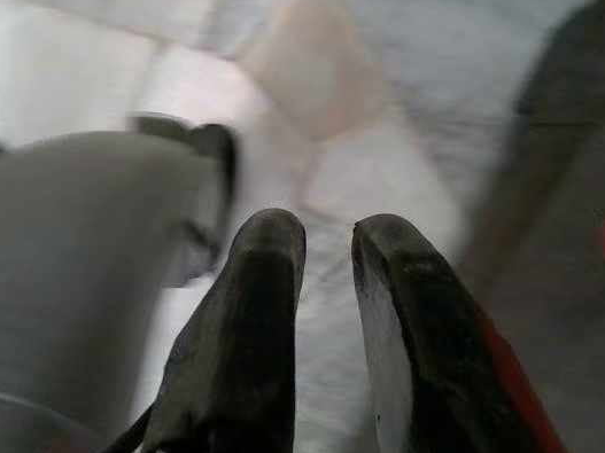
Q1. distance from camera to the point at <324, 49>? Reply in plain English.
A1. Approximately 590 mm.

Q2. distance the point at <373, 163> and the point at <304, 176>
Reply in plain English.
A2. Looks like 95 mm.

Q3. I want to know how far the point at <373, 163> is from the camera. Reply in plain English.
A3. Estimated at 628 mm.

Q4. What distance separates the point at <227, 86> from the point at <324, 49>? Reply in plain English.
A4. About 134 mm.

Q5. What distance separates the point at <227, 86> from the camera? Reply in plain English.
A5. About 589 mm from the camera.

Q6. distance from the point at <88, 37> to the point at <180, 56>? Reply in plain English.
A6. I get 115 mm.

